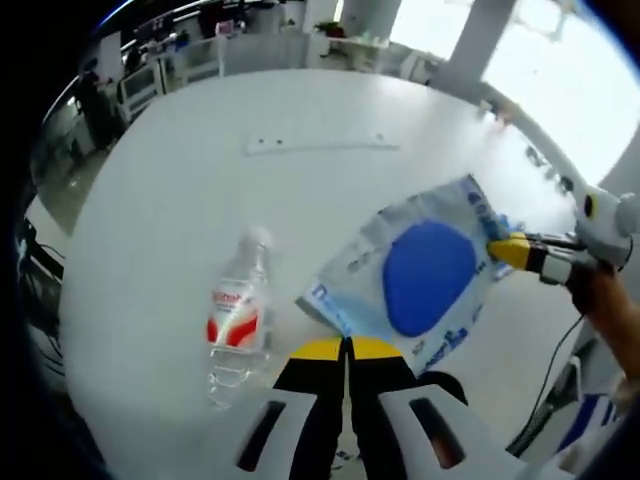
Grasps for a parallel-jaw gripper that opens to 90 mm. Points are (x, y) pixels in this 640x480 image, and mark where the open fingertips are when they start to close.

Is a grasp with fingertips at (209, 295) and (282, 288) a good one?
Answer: Yes

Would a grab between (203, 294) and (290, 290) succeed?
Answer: Yes

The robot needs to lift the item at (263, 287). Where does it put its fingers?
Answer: [[204, 296], [291, 297]]

